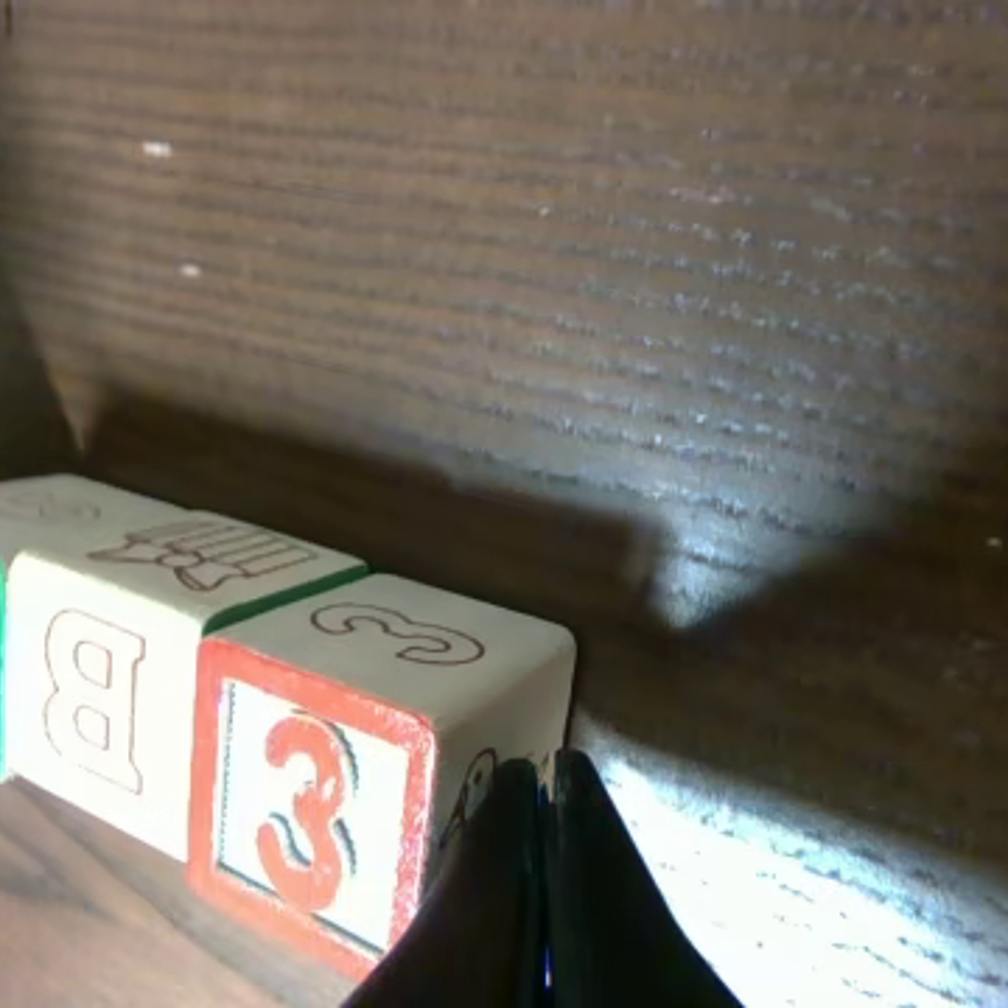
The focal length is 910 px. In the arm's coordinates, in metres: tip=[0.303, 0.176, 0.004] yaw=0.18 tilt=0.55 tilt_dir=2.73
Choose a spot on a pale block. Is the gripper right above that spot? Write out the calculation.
Pale block: at (379, 687)
Going straight down, the gripper lands at: (585, 773)
Offset right in the picture ≈ -0.009 m
Offset up in the picture ≈ 0.018 m
Picture right, in the arm's axes = (cos(yaw), sin(yaw)) = (cos(0.18), sin(0.18)) = (0.984, 0.179)
Picture up, in the arm's axes = (-sin(yaw), cos(yaw)) = (-0.179, 0.984)
Move = offset right × picture right + offset up × picture up = -0.009 × (0.984, 0.179) + 0.018 × (-0.179, 0.984) = (-0.012, 0.016) m
Target = tip + move = (0.303, 0.176) + (-0.012, 0.016) = (0.291, 0.192) m
Length of the move = √((-0.012)² + 0.016²) = 0.02000 m
Lined up (within 0.02 m)? 0.02000 ≥ 0.02, so no
